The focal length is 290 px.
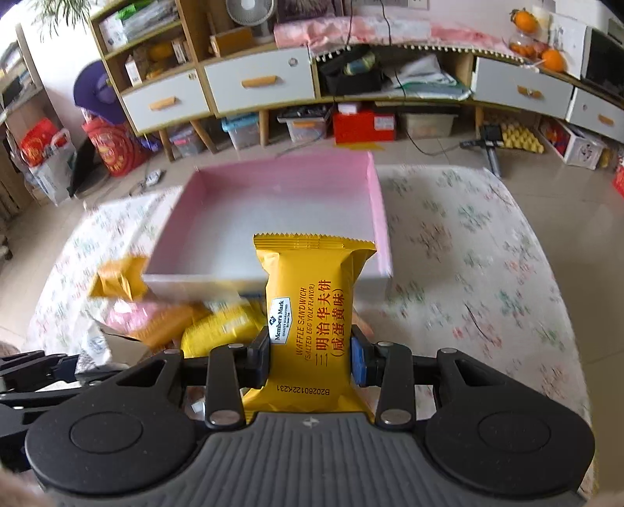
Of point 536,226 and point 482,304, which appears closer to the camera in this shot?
point 482,304

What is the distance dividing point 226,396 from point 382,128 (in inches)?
42.59

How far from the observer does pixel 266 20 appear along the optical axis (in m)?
0.783

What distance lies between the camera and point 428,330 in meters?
0.249

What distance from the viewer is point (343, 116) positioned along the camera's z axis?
939 mm

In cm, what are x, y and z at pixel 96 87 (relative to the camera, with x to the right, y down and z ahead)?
(-90.3, -75.5, 80.5)

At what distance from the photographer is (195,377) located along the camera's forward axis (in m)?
0.086

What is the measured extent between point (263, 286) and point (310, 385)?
15.4 cm

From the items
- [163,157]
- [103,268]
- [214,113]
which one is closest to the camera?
[103,268]

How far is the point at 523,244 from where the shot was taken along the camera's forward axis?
0.943 ft

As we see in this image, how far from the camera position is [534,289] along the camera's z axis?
0.821 ft

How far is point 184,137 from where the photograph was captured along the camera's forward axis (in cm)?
106.3

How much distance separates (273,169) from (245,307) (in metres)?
0.206

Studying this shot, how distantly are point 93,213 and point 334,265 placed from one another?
0.562 m

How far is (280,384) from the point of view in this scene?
11.3 cm

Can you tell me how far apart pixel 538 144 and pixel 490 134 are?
1.369 feet

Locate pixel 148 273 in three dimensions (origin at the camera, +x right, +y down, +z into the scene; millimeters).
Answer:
(-177, 9, 285)

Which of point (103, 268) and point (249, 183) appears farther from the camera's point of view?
point (249, 183)

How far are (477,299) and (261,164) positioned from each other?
316 millimetres

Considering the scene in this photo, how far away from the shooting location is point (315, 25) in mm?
709

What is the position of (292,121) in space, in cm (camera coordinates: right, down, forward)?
(-6.2, -53.7, 98.9)

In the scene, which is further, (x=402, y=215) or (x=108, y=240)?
(x=108, y=240)

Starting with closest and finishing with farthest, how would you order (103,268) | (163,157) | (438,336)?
(438,336) < (103,268) < (163,157)
